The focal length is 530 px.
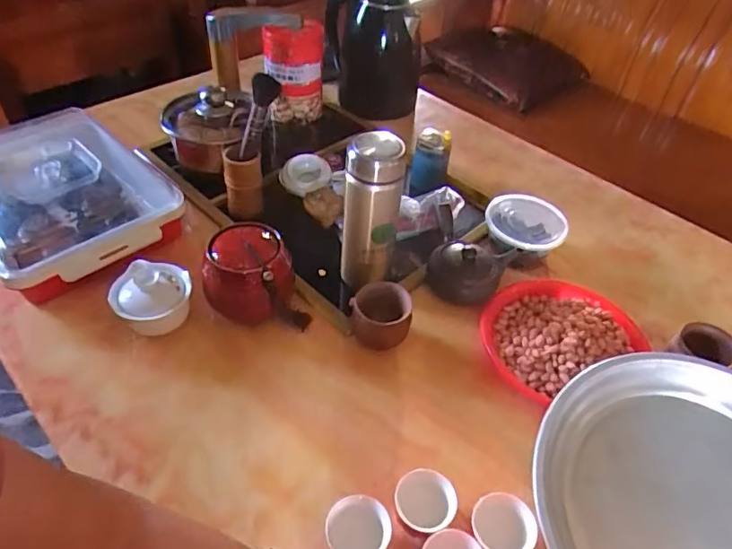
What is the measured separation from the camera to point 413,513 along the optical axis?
1.549ft

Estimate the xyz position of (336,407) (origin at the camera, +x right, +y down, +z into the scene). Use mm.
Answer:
(-32, 147, 586)

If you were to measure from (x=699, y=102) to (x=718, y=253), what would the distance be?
34.65 inches

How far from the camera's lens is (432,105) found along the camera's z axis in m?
0.956

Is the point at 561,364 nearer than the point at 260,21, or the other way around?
the point at 561,364

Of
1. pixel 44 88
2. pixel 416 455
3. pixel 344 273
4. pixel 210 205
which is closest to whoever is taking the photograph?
pixel 416 455

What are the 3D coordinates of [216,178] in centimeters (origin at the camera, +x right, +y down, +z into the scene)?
(-22.1, -14.3, 78.3)

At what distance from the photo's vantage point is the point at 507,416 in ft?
1.870

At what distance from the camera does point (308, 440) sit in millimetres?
552

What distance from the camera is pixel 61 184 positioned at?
2.244ft

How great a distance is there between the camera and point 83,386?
1.877 feet

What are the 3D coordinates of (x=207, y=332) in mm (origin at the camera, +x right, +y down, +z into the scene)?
(-190, 70, 636)

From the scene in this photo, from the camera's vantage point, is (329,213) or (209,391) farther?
(329,213)

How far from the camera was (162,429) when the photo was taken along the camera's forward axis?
1.777 ft

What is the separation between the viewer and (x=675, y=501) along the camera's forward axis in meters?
0.506

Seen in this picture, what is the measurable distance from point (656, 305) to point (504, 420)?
307mm

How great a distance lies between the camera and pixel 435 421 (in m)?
0.575

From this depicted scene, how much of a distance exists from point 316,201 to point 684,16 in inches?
52.50

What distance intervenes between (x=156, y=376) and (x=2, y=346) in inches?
6.94

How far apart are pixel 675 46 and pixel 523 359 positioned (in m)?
1.284

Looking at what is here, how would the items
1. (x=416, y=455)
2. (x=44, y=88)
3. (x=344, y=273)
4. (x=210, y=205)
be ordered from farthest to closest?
1. (x=44, y=88)
2. (x=210, y=205)
3. (x=344, y=273)
4. (x=416, y=455)

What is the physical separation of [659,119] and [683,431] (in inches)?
49.51

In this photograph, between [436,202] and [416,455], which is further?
[436,202]
